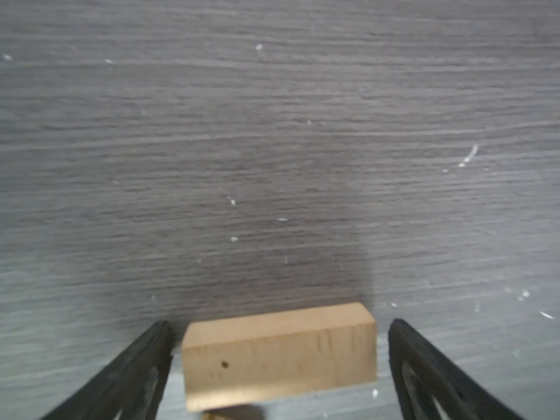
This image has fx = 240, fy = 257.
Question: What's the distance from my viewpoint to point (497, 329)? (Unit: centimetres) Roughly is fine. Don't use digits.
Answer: Twelve centimetres.

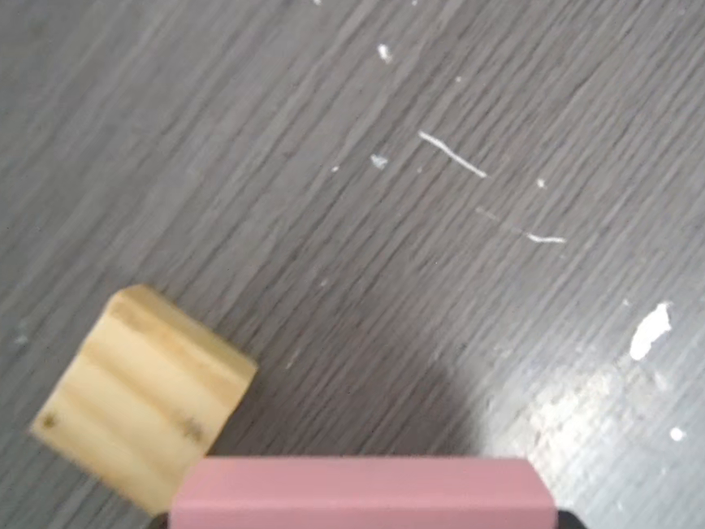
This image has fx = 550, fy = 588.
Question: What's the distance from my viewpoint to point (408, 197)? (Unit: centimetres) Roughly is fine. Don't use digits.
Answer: Eleven centimetres.

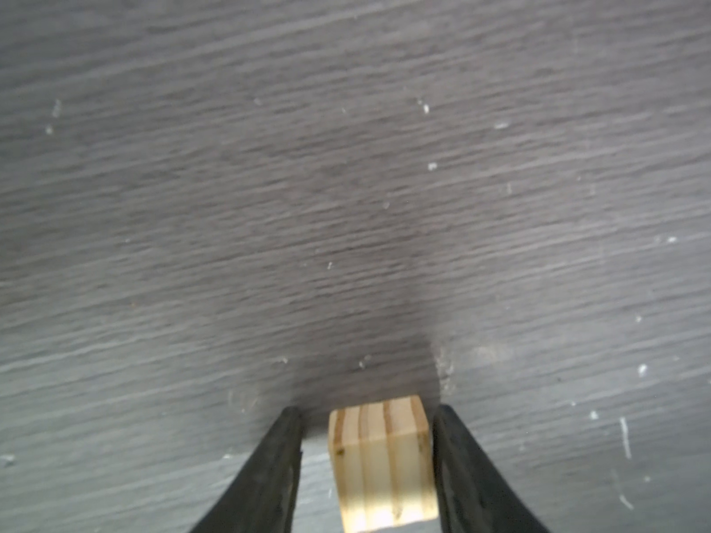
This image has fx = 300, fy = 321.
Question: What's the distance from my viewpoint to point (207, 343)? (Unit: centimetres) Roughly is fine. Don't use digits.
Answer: Nine centimetres.

